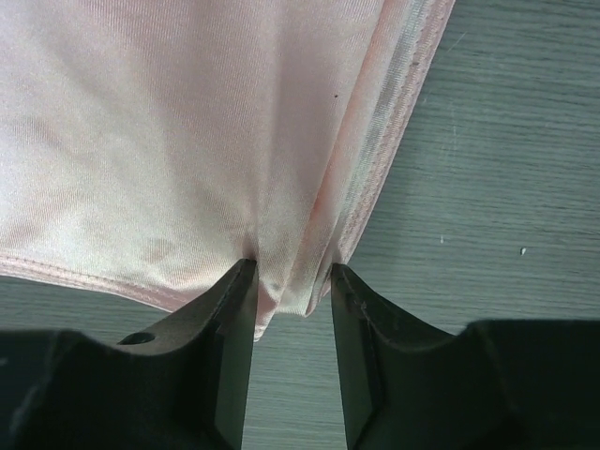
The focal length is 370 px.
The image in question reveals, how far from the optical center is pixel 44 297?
6.56 inches

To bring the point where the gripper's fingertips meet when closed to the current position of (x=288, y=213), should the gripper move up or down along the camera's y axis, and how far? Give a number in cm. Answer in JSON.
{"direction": "up", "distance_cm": 2.3}

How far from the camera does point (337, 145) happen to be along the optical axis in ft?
0.409

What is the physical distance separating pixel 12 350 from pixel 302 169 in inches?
4.14

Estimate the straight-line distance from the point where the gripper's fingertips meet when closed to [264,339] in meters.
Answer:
0.049

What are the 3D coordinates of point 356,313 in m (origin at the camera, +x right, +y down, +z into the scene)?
(0.014, 0.022, 0.093)

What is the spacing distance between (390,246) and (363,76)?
6.7 cm

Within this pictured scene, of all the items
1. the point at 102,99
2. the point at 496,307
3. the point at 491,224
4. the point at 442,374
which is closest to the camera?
the point at 442,374

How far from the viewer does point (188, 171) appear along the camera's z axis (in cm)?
13.1

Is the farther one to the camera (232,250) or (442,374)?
(232,250)

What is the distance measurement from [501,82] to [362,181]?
53 millimetres

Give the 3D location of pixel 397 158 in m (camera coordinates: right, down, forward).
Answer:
(0.034, -0.024, 0.128)

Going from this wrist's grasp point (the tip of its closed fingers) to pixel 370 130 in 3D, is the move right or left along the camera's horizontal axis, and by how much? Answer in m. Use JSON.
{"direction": "right", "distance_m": 0.026}

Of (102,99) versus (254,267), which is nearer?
(102,99)

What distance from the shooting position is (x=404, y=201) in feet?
0.450

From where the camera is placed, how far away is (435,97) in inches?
4.61

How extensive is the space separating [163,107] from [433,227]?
0.107 metres

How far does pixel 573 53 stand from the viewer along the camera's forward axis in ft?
0.359

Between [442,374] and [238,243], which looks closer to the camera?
[442,374]

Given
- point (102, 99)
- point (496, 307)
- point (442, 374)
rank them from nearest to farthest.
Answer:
point (442, 374)
point (102, 99)
point (496, 307)

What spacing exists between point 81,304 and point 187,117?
0.107 m

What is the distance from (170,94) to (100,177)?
0.043 metres

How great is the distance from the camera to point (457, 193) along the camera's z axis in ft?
0.443

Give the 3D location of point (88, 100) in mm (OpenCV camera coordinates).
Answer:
(-69, -41, 118)

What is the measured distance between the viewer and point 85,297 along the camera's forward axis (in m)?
0.166

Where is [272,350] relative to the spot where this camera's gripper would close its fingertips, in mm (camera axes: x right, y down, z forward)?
(-11, 43, 33)

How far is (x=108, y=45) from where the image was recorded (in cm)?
10.9
